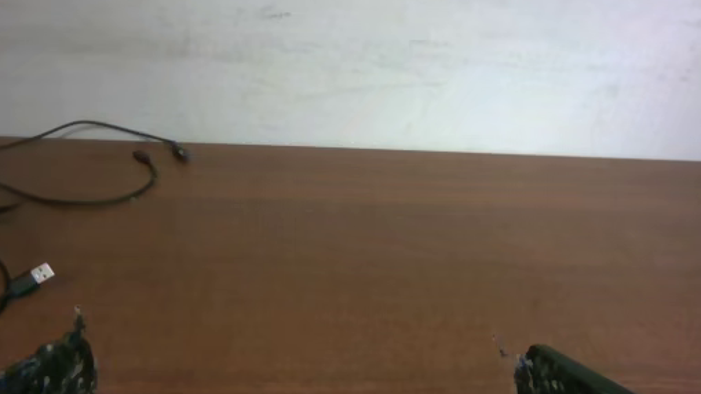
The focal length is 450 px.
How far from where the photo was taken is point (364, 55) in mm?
577

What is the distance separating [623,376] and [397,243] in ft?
0.666

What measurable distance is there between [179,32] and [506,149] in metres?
0.468

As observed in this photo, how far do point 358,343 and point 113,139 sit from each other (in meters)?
0.473

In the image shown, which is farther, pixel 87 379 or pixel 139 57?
pixel 139 57

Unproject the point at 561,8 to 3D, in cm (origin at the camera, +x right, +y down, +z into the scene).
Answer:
(25.6, -23.0, 56.8)

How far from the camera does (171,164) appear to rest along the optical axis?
0.548 meters

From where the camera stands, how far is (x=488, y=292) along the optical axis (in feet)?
1.255

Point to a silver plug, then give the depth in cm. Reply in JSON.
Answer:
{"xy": [40, 273], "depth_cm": 32.9}

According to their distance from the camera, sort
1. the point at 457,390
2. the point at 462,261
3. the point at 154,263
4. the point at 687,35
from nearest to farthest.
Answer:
1. the point at 457,390
2. the point at 154,263
3. the point at 462,261
4. the point at 687,35

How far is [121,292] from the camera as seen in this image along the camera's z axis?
340mm

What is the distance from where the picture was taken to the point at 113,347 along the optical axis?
0.960ft

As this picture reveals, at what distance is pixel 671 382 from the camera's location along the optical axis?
0.316 meters

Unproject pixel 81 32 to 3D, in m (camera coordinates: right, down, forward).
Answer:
(-0.335, -0.206, 0.535)

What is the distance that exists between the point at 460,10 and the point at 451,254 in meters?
0.312

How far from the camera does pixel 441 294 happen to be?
0.377 m

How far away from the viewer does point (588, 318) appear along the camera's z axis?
367 millimetres

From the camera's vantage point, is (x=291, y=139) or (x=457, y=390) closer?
(x=457, y=390)
